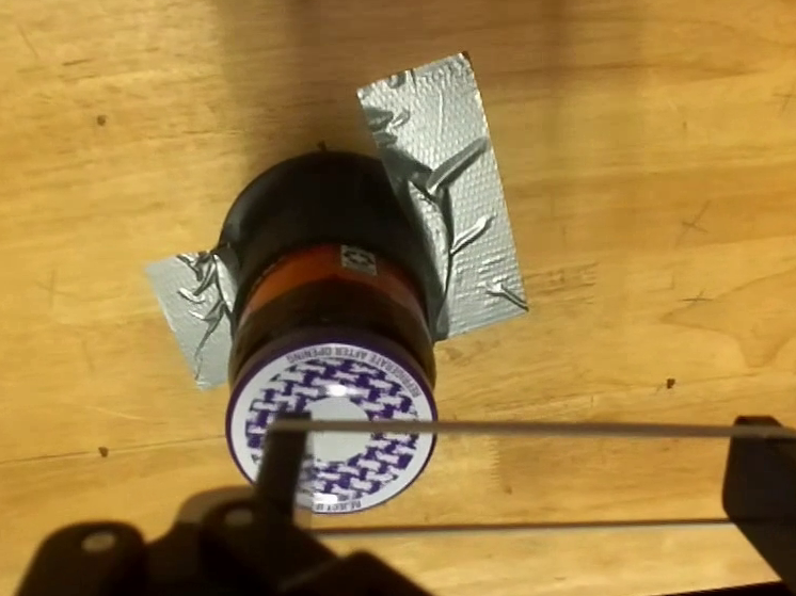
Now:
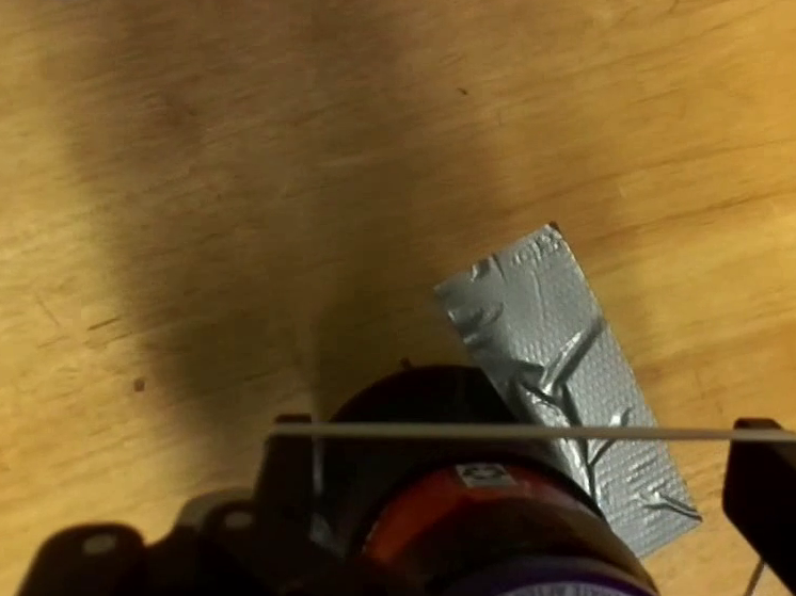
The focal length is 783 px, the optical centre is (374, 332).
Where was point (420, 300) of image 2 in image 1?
[344, 96]
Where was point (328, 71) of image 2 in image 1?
out of view
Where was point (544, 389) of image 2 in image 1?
[429, 189]
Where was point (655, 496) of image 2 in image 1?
[497, 286]
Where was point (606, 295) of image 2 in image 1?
[496, 123]
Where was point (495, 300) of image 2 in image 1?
[405, 108]
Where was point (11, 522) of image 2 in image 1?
out of view
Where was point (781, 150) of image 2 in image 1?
[671, 28]
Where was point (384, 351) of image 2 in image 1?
[308, 132]
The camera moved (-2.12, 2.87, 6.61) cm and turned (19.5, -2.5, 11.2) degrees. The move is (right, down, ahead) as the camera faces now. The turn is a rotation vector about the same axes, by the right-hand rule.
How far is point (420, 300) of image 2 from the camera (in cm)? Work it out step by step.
Match in image 1: (344, 96)
Lens distortion: small
With the camera's turn undone = (344, 96) rotated by (-19.5, 2.5, -11.2) degrees = (361, 374)
Shift in y = 374 - 300 = 74 px
Pixels from centre = 374 - 332 = 42 px
Depth = (focal length × move down - pixels from centre × move ahead) / shift = (783 × 2.87 - 42 × 6.61) / 74 = (2247.21 - 277.62) / 74 = 1969.59 / 74 = 26.6 cm
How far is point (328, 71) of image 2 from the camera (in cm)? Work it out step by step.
Match in image 1: out of view, so can't triangulate
Depth ≈ 25.1 cm
